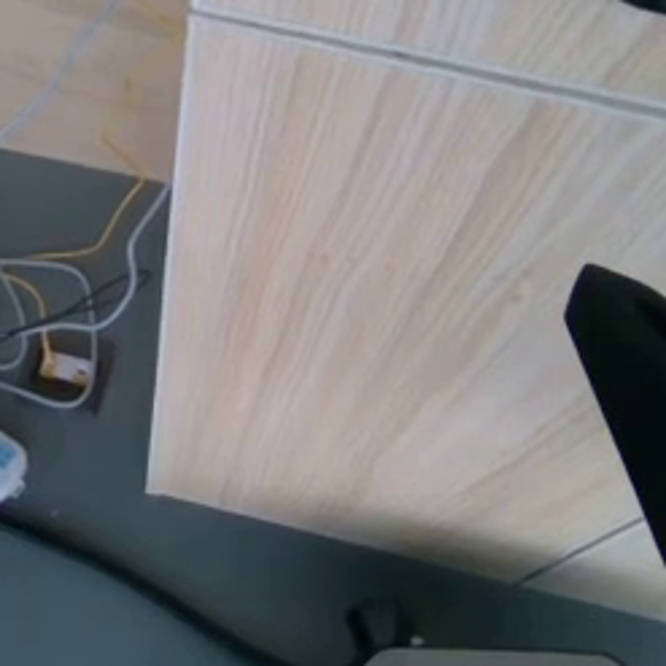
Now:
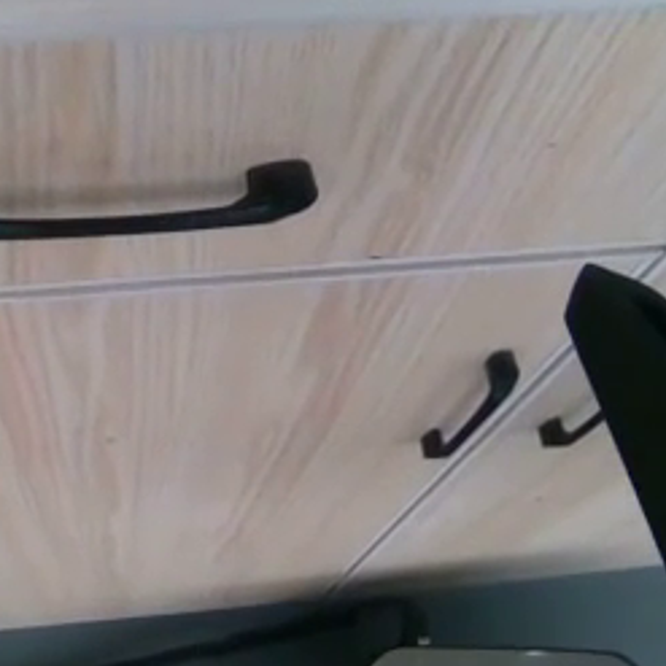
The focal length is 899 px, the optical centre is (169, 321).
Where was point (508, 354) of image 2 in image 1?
out of view
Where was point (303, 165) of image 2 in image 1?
out of view
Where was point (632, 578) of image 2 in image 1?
out of view
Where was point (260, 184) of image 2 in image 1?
out of view
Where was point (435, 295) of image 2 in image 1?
out of view
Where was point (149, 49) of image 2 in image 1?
out of view
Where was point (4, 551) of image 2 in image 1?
[308, 404]
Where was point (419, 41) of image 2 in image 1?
out of view
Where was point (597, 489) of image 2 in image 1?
out of view
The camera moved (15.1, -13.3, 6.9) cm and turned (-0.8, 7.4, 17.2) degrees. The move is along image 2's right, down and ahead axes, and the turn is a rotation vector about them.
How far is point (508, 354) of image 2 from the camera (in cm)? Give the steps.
Match in image 1: out of view, so can't triangulate
Estimated depth ≈ 42.6 cm
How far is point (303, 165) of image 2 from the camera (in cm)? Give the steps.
Match in image 1: out of view, so can't triangulate
Estimated depth ≈ 27.5 cm
